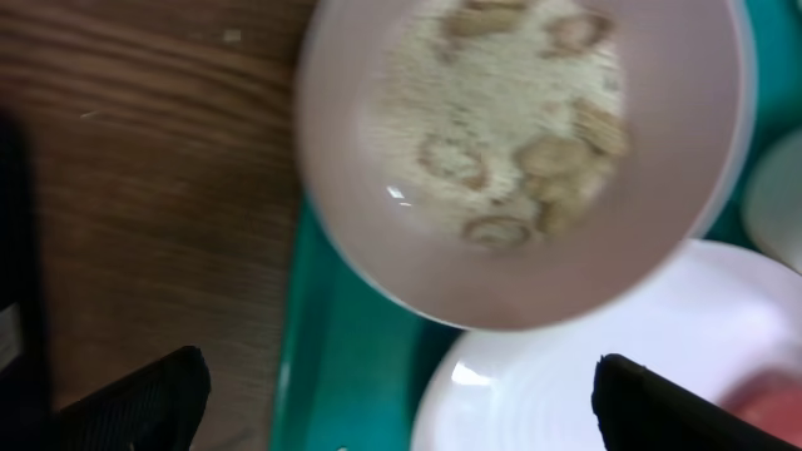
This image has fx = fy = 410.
**Question:** Suppose a robot drags the plate at (x=706, y=325) a little to the left. Relative to the image, is that away from the centre or toward the centre?
[a] toward the centre [b] away from the centre
**Answer:** [a] toward the centre

**Question:** With columns numbered from the right edge, is the column shift that would bring the plate at (x=706, y=325) to the centre negative or positive?
[a] negative [b] positive
**Answer:** [b] positive

